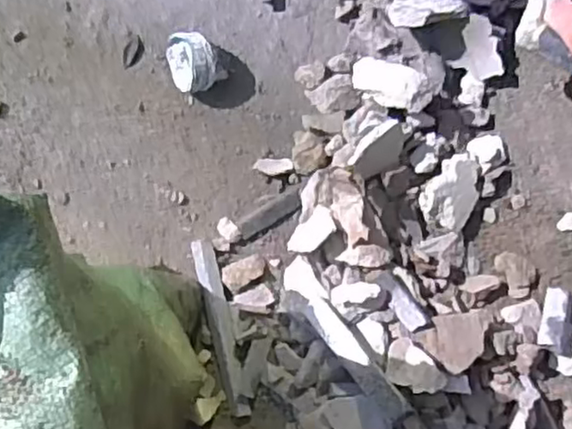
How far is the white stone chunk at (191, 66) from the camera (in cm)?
59.9
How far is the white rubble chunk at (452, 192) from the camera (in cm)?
56.6
